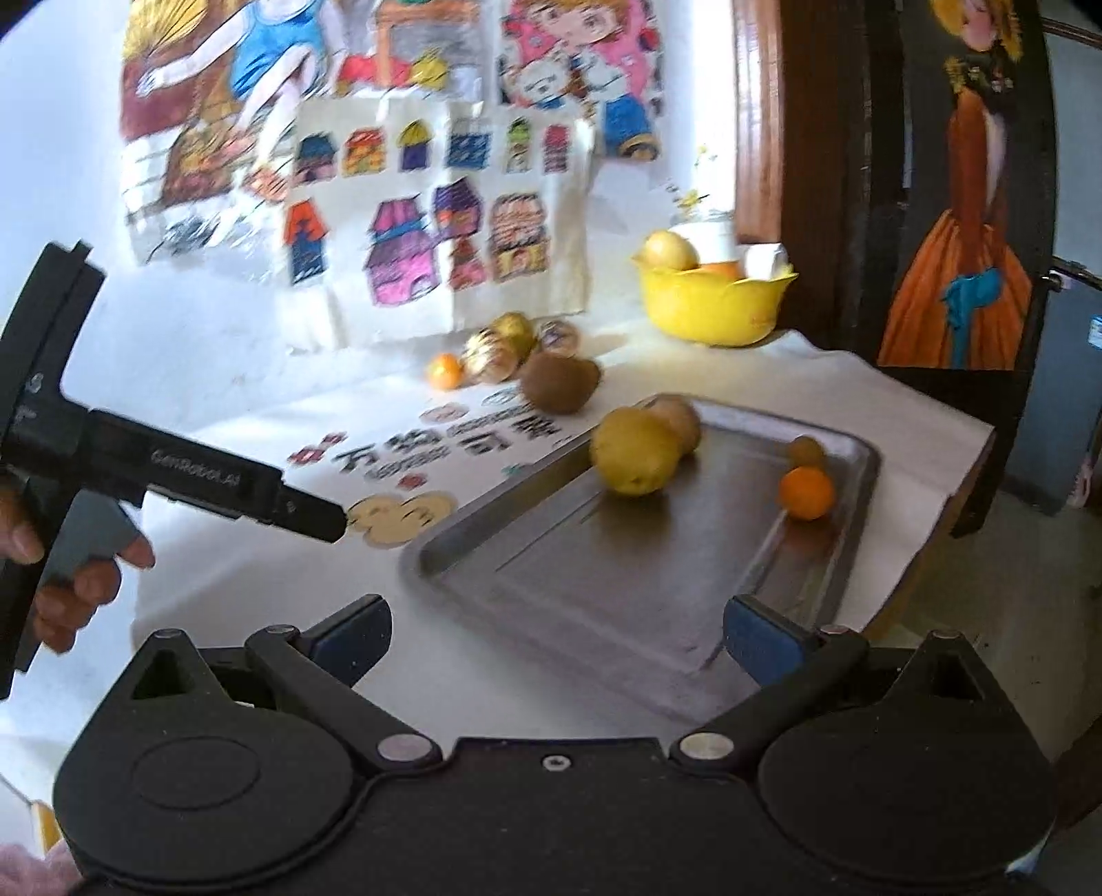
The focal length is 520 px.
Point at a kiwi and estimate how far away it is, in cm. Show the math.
Position in the image: (558, 383)
Opposite edges: (520, 373), (593, 393)
Size in pixels = sqrt((593 - 520)^2 + (393 - 373)^2) = 76 px
True size ≈ 6.2 cm
Distance from the camera = focal length * true size / size in pixels = 520 * 6.2 / 76 = 42.4 cm
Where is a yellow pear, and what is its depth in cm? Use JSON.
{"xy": [634, 452], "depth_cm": 29.8}
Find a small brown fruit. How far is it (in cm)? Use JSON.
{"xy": [806, 452], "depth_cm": 32.5}
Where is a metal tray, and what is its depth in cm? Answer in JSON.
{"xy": [620, 586], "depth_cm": 25.3}
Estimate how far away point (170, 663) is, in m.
0.07
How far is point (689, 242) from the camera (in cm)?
52.8
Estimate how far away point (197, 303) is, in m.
0.37
